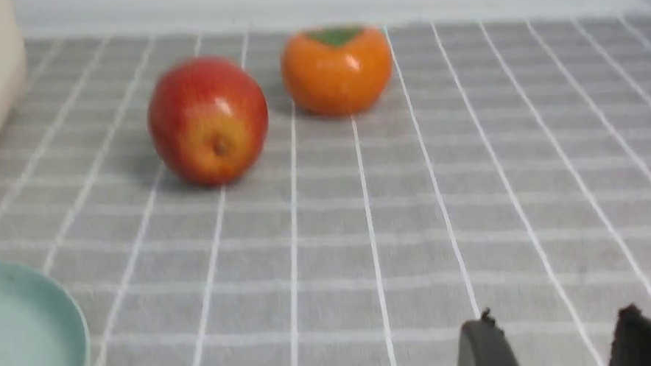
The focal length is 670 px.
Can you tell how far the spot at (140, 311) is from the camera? 0.352 m
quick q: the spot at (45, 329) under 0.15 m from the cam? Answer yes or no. No
